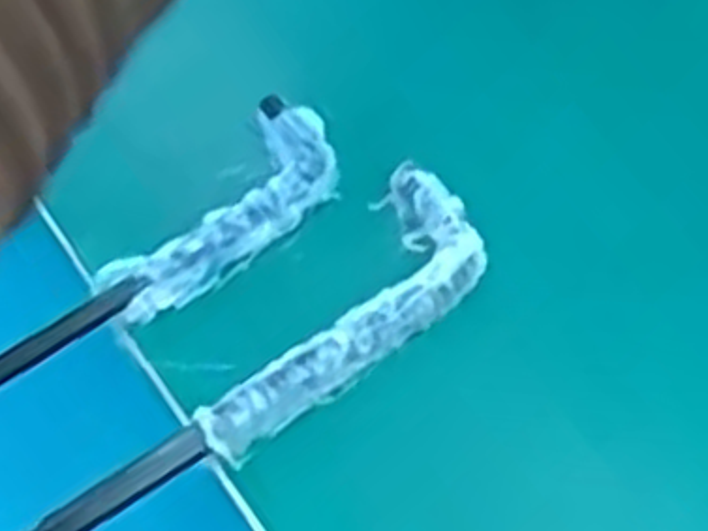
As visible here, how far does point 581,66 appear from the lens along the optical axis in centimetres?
51.7

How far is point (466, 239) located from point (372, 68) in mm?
90

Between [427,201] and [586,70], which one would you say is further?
[586,70]

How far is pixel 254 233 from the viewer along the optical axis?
459mm

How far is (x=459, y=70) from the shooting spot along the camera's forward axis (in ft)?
1.661

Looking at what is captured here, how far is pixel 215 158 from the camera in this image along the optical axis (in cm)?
48.1

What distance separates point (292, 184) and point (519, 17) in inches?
4.68

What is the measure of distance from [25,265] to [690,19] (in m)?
0.269

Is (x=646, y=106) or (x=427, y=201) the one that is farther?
(x=646, y=106)

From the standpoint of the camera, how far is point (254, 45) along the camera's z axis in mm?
477

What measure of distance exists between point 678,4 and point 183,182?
206 millimetres

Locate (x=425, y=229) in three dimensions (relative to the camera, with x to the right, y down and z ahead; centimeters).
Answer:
(2.4, -1.2, 45.1)

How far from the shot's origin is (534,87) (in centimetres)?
51.5

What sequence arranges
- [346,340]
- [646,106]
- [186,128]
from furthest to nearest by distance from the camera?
[646,106]
[186,128]
[346,340]

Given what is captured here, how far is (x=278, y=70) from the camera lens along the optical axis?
0.484 meters

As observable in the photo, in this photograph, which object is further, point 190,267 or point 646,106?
point 646,106

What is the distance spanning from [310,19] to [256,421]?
151mm

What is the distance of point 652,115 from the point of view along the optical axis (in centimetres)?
52.1

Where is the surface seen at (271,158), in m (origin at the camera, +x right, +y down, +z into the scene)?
(-0.030, -0.039, 0.482)

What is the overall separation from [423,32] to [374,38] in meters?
0.021

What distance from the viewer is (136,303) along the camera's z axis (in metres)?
0.452

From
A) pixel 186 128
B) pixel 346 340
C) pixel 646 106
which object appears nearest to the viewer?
pixel 346 340

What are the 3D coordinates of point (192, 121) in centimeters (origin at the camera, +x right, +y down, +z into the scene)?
(-5.7, -5.1, 47.2)
